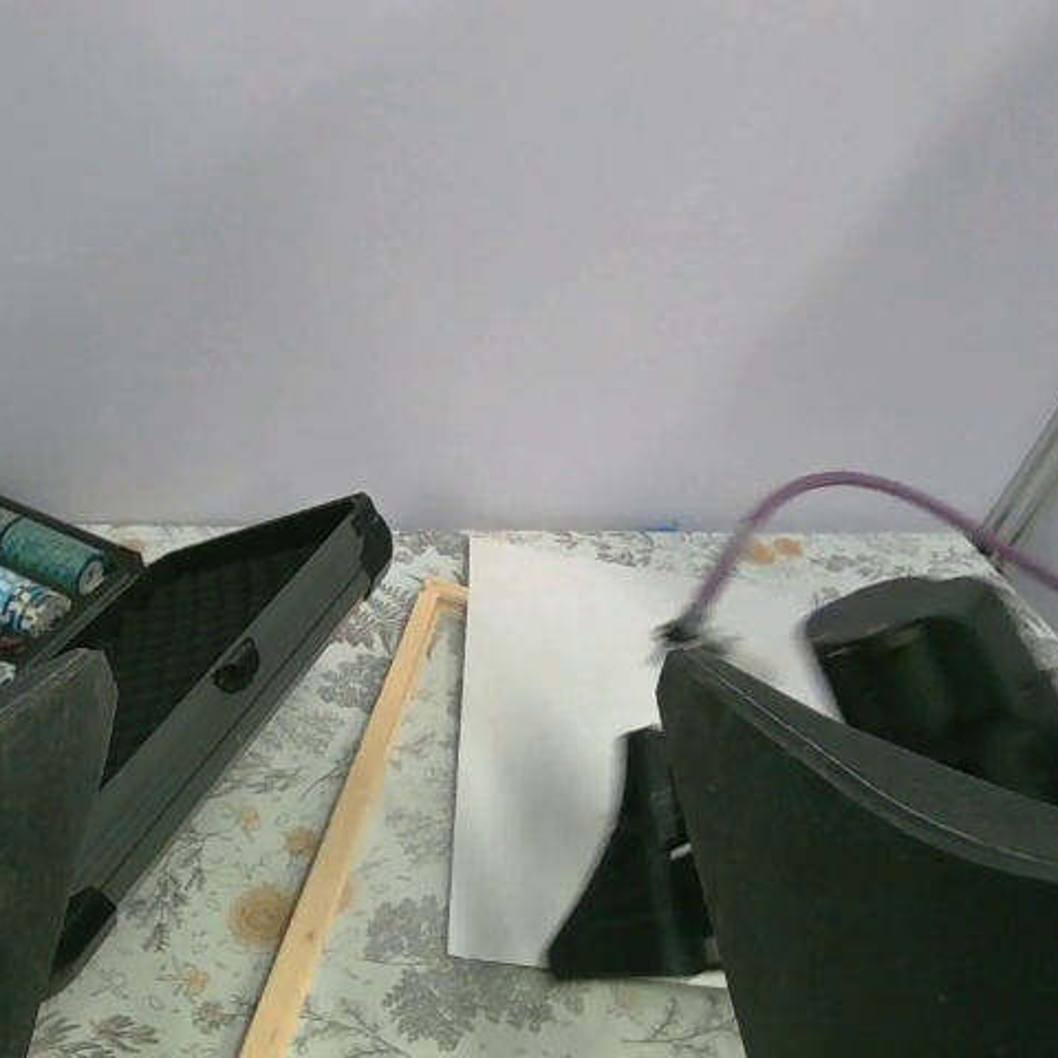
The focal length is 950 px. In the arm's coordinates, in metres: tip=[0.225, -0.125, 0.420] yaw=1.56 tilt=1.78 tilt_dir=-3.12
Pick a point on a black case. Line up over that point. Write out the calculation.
Black case: pixel (203, 684)
Going straight down, the gripper lands: below the image
Error right in the image ≈ -0.063 m
Error up in the image ≈ 0.198 m
Image right, in the arm's axes = (cos(yaw), sin(yaw)) = (cos(1.56), sin(1.56)) = (0.011, 1.000)
Image up, in the arm's axes = (-sin(yaw), cos(yaw)) = (-1.000, 0.011)
Move = error right × image right + error up × image up = -0.063 × (0.011, 1.000) + 0.198 × (-1.000, 0.011) = (-0.199, -0.061) m
New position = tip + move = (0.225, -0.125) + (-0.199, -0.061) = (0.026, -0.186) m
Distance to move = √((-0.199)² + (-0.061)²) = 0.208 m
Already lined up (within 0.02 m)? 0.208 ≥ 0.02, so no
